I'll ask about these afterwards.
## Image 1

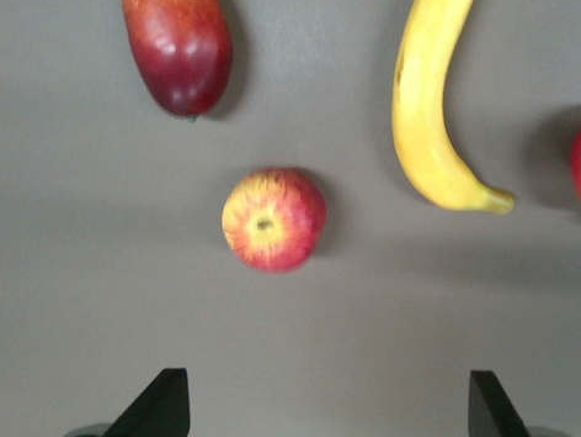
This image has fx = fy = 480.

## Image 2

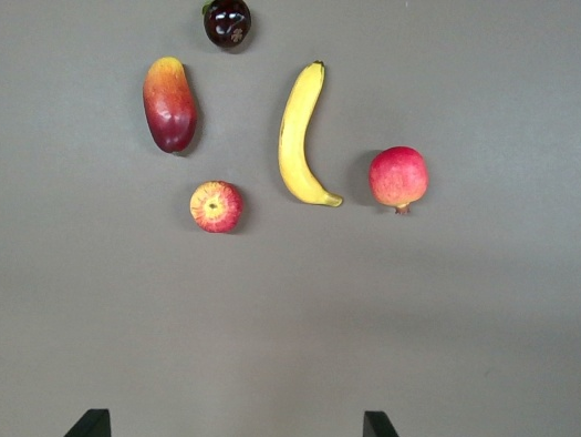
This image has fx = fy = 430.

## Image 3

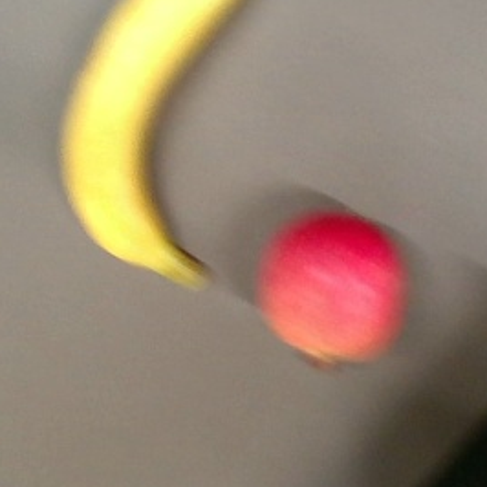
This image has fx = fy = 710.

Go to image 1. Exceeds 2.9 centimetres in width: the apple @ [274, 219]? yes
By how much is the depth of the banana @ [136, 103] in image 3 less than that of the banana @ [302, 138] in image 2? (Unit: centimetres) 21.6 centimetres
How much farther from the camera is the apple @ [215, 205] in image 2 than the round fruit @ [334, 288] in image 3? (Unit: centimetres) 22.1 centimetres
